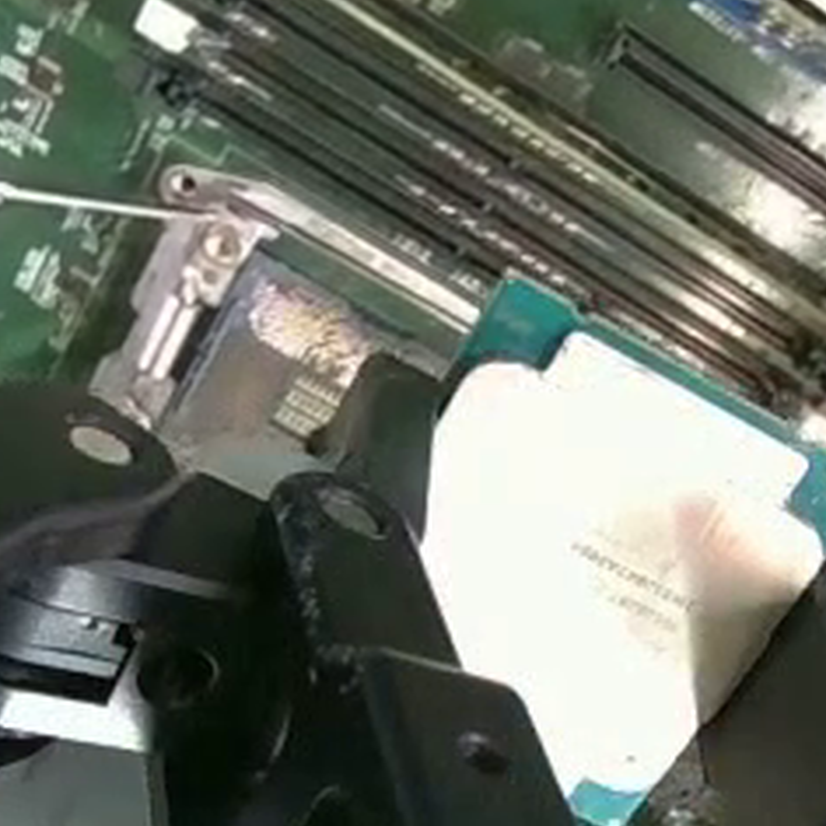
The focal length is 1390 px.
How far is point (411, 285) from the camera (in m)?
0.288
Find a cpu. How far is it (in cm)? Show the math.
Location: (614, 565)
Opposite edges: (436, 432), (747, 665)
Apparent size = sqrt((747 - 436)^2 + (665 - 432)^2) = 389 px
Real size ≈ 4.2 cm
Depth = focal length * real size / apparent size = 1390 * 4.2 / 389 = 15.0 cm
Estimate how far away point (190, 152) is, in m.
0.277
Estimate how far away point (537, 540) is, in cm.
14.2
